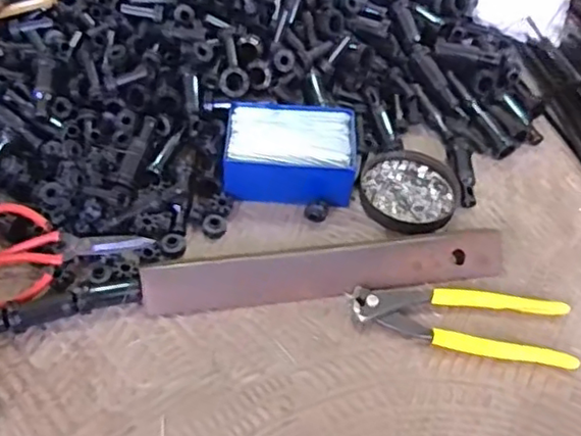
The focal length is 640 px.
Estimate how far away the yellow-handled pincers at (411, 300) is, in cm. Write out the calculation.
Opposite edges: (357, 323), (569, 354)
Real span ≈ 16.4 cm
Span in the image = √((569 - 357)² + (354 - 323)²) = 214 px
Distance = focal length × real span / span in the image = 640 × 16.4 / 214 = 49.0 cm
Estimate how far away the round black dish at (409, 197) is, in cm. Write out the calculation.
Opposite edges: (358, 192), (461, 192)
Real span ≈ 9.1 cm
Span in the image = 461 - 358 = 103 px
Distance = focal length × real span / span in the image = 640 × 9.1 / 103 = 56.5 cm
